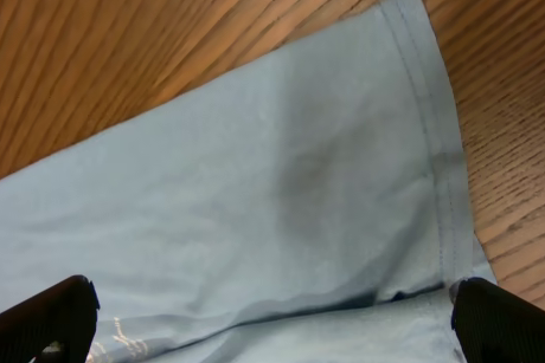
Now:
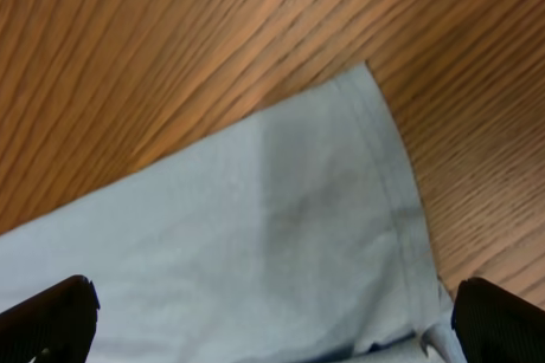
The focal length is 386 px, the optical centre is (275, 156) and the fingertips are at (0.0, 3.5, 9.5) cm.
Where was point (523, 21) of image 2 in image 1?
out of view
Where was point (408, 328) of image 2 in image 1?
[436, 278]
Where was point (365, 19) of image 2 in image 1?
out of view
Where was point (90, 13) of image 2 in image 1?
out of view
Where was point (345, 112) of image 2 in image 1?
[388, 43]
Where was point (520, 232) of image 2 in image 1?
out of view
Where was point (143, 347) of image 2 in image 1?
[161, 284]
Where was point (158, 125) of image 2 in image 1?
[182, 55]
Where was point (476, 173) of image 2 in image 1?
[527, 118]
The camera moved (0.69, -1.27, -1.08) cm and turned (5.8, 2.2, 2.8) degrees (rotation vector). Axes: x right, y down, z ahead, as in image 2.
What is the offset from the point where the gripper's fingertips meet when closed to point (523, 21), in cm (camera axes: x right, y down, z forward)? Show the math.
Same point in image 1: out of view, so can't triangulate
Depth ≈ 15.8 cm
Right of the camera ≈ 10.3 cm
Down from the camera ≈ -5.6 cm
Offset = (right, down, depth) - fingertips = (10.3, -5.6, 15.8) - (0.0, 3.5, 9.5) = (10.3, -9.1, 6.3) cm
If I closed now, would that point be between the fingertips? no
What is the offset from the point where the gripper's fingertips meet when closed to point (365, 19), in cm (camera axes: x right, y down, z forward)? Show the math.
Same point in image 1: out of view, so can't triangulate
Depth ≈ 17.1 cm
Right of the camera = (x - centre x) × depth / focal length = (365 - 275) × 17.1 / 386 = 4.0 cm
Down from the camera = (y - centre y) × depth / focal length = (19 - 156) × 17.1 / 386 = -6.1 cm
Offset = (right, down, depth) - fingertips = (4.0, -6.1, 17.1) - (0.0, 3.5, 9.5) = (4.0, -9.6, 7.6) cm
If I closed now, would that point be between the fingertips? no
